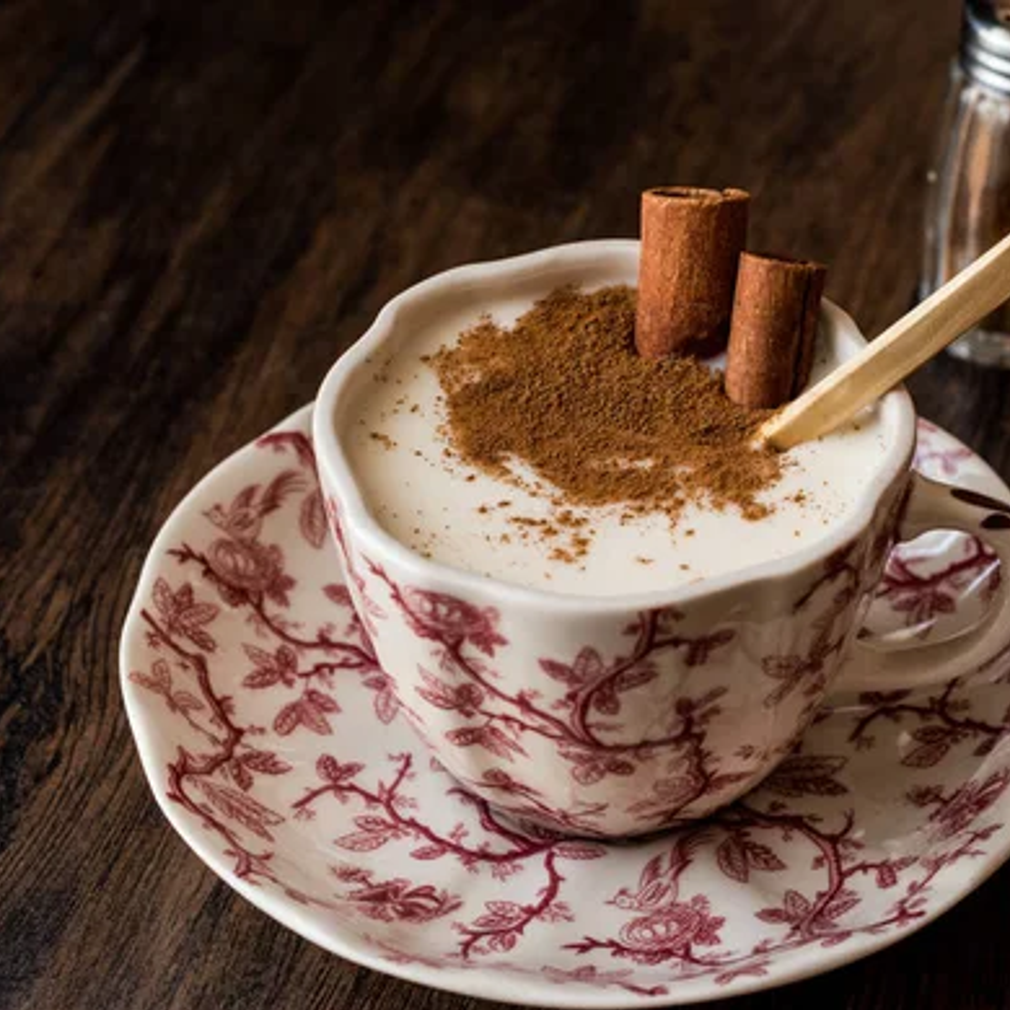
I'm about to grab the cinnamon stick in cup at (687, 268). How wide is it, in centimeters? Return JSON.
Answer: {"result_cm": 1.5}
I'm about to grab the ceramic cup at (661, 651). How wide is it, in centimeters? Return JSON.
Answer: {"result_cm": 9.9}
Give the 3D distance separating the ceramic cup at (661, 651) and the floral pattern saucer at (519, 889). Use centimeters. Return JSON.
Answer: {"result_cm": 5.4}
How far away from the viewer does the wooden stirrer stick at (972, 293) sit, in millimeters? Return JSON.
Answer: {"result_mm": 430}
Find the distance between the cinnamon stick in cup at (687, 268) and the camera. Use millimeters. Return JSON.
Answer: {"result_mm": 446}
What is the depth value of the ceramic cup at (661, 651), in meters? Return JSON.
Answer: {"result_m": 0.400}
